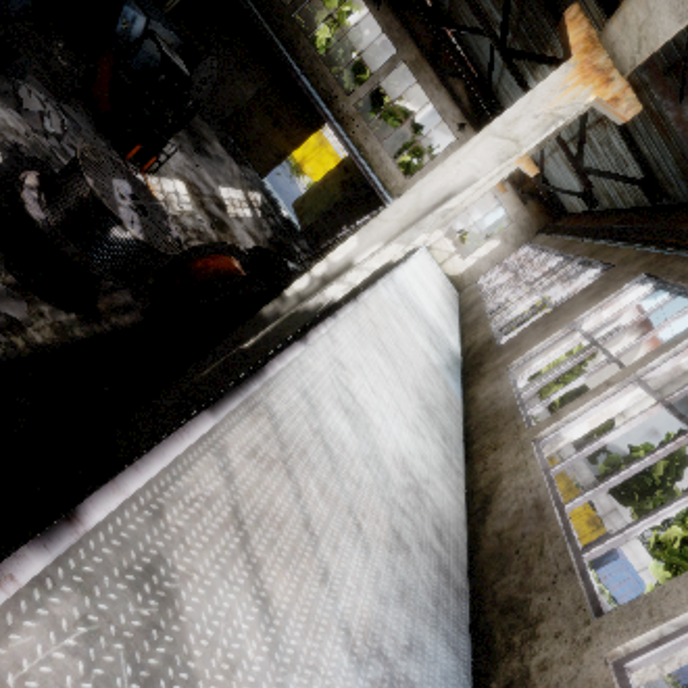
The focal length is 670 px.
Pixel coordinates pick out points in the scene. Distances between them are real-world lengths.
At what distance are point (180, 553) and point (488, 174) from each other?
19.9ft

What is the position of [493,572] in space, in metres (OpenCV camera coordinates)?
(1.25, 1.93, 5.33)

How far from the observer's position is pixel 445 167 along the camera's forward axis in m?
7.65

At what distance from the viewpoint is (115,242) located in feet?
34.5

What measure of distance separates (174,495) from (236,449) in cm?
76

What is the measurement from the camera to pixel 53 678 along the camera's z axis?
1.79 meters

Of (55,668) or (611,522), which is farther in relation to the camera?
(611,522)

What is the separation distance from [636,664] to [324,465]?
225cm

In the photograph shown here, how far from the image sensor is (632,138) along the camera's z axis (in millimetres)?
14577

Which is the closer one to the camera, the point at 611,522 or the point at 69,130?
the point at 69,130

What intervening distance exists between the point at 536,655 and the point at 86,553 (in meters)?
3.04

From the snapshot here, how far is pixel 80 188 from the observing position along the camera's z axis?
10376 mm

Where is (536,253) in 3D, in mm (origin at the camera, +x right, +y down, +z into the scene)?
(6948, -3075, 24590)

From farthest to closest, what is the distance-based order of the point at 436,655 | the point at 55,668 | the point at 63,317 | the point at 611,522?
the point at 611,522, the point at 63,317, the point at 436,655, the point at 55,668

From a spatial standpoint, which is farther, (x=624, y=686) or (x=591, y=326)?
(x=591, y=326)

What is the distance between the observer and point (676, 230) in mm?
11663

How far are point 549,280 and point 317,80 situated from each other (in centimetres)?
1685

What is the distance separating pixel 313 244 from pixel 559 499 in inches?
1007

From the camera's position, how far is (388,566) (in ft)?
14.0

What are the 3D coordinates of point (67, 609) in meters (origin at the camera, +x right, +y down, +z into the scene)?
(-0.86, 0.83, 1.99)

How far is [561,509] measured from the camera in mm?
5691

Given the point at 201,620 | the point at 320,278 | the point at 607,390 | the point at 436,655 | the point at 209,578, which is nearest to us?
the point at 201,620

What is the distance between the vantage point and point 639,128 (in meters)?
13.9
